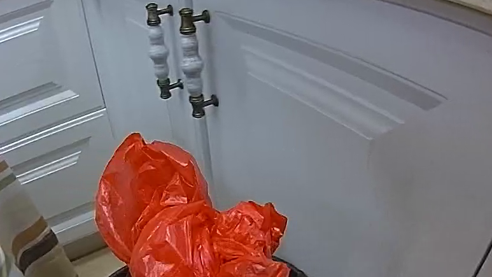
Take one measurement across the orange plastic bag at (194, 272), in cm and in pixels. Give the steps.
True span ≈ 4.4 cm
Edge pixels: (130, 272), (288, 272)
Apparent span = 288 − 130 = 158 px
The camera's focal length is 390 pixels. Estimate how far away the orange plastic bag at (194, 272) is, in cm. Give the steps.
Depth = focal length × true span / apparent span = 390 × 4.4 / 158 = 10.9 cm
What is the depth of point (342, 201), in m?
0.286
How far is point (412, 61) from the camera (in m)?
0.179
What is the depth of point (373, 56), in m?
0.203
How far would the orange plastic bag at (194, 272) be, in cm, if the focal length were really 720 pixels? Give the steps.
Depth = focal length × true span / apparent span = 720 × 4.4 / 158 = 20.1 cm
